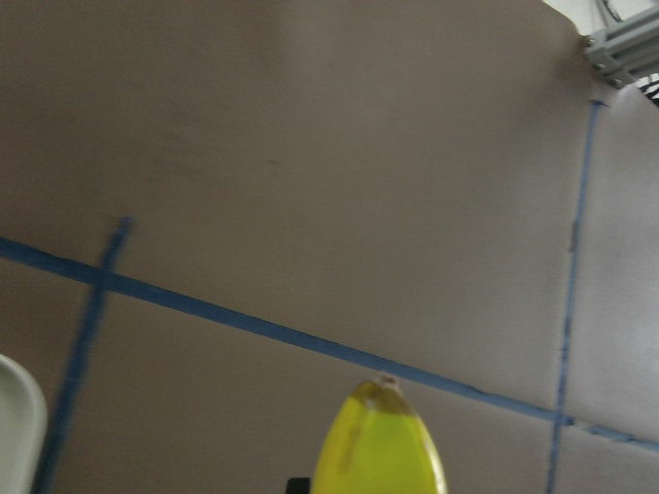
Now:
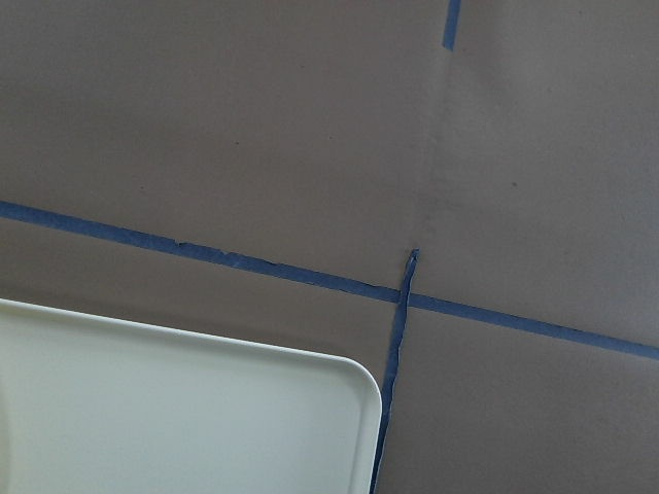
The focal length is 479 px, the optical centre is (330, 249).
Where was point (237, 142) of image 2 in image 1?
out of view
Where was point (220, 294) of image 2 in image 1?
out of view
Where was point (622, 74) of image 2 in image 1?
[343, 33]
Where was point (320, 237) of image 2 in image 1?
out of view
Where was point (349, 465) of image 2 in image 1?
out of view
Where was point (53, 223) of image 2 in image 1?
out of view
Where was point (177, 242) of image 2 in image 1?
out of view
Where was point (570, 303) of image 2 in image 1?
[212, 275]
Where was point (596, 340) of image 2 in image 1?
[237, 325]
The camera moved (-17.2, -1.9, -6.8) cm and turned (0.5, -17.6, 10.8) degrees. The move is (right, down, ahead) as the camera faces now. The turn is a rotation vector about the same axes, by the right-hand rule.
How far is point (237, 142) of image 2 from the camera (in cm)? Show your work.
Match in image 1: out of view, so can't triangulate
Depth ≈ 34.0 cm
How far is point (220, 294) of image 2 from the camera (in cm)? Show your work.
Match in image 1: out of view, so can't triangulate
Depth ≈ 32.6 cm
